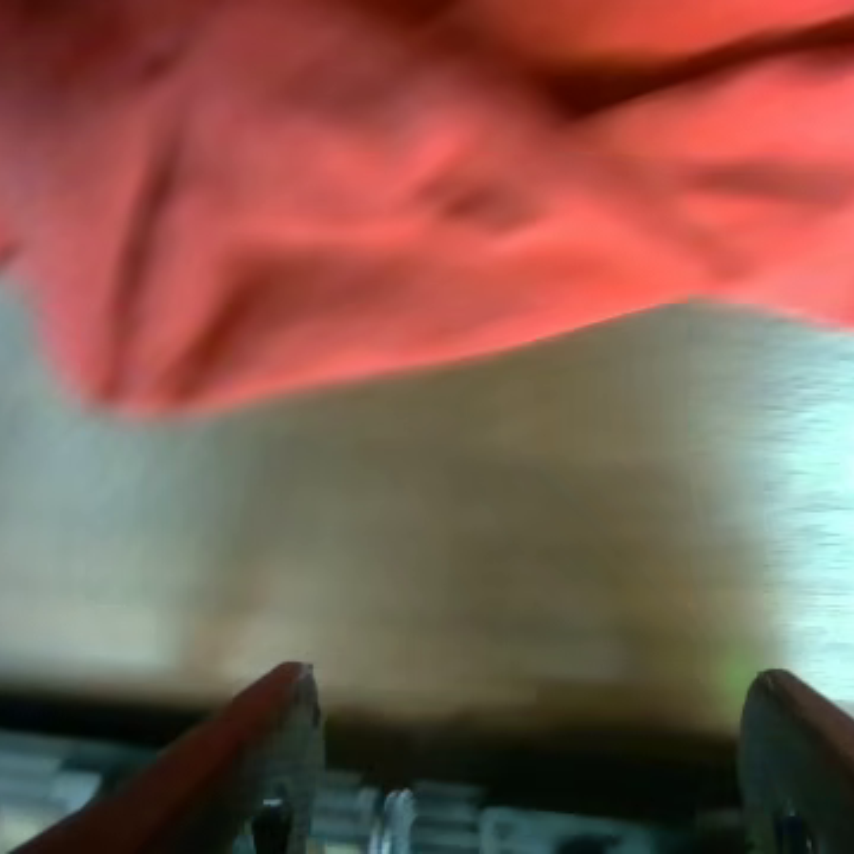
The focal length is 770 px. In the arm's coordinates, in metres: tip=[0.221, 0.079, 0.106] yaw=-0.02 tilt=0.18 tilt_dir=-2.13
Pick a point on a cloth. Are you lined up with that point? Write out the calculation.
Cloth: at (295, 193)
Where the gripper would land: (577, 306)
Offset right in the picture ≈ -0.067 m
Offset up in the picture ≈ 0.028 m
Picture right, in the arm's axes = (cos(yaw), sin(yaw)) = (cos(-0.02), sin(-0.02)) = (1.000, -0.020)
Picture up, in the arm's axes = (-sin(yaw), cos(yaw)) = (0.020, 1.000)
Move = offset right * picture right + offset up * picture up = -0.067 * (1.000, -0.020) + 0.028 * (0.020, 1.000) = (-0.066, 0.029) m
Goal = tip + move = (0.221, 0.079) + (-0.066, 0.029) = (0.155, 0.108) m
Length of the move = sqrt((-0.066)^2 + 0.029^2) = 0.072 m
Lined up (within 0.02 m)? 0.072 >= 0.02, so no
